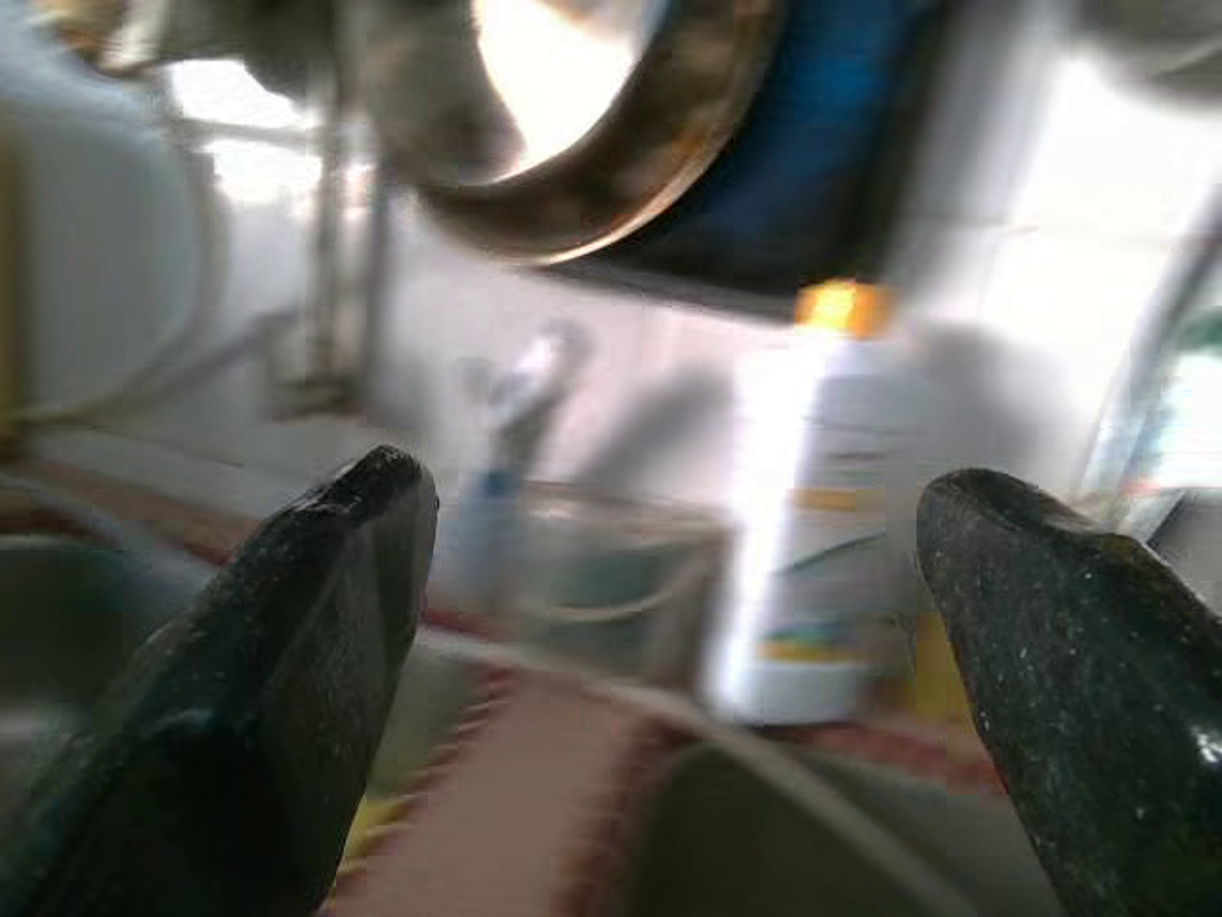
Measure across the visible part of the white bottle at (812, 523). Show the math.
Physical size ~ 22.7 cm
Endpoints: (793, 723), (837, 282)
Size in the image = sqrt((837 - 793)**2 + (723 - 282)**2) = 443 px
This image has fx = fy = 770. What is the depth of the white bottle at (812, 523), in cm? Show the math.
Distance = focal length * physical size / size in the image = 770 * 22.7 / 443 = 39.5 cm
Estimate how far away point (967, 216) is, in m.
0.421
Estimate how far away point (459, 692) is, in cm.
42.3
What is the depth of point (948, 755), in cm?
40.0
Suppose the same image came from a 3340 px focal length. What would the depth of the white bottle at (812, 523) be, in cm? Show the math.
Distance = focal length * physical size / size in the image = 3340 * 22.7 / 443 = 171.1 cm
